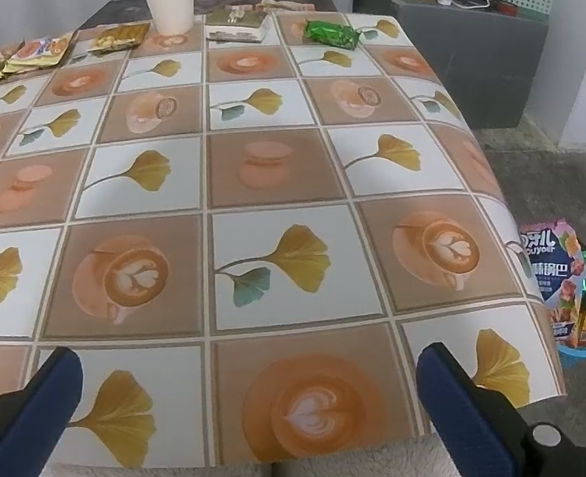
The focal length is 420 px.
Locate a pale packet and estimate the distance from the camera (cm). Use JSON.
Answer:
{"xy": [238, 26], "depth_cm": 48.2}

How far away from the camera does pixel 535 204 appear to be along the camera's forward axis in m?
1.039

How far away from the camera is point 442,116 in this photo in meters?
0.388

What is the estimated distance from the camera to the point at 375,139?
0.347 metres

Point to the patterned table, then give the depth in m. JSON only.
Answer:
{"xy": [180, 183], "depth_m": 0.301}

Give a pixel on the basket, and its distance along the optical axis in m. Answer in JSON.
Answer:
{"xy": [584, 300], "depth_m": 0.535}

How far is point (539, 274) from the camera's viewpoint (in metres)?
0.561

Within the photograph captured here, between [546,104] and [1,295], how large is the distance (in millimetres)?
1558

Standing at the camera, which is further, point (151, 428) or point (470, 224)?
point (470, 224)

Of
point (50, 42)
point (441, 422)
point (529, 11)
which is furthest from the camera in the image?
point (529, 11)

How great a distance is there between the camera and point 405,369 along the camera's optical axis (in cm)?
20.9

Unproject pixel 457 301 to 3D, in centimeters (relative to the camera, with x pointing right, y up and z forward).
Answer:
(9.9, -3.7, 23.7)

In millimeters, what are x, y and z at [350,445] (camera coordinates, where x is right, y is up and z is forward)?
(29, -98, 182)

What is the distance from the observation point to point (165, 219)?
0.274m

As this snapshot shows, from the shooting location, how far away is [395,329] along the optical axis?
22.4 centimetres

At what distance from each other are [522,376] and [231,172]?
0.241m

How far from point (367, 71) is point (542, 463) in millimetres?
450

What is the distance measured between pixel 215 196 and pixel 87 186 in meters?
0.103

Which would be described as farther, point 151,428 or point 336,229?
point 336,229

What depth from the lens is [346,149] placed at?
336 millimetres
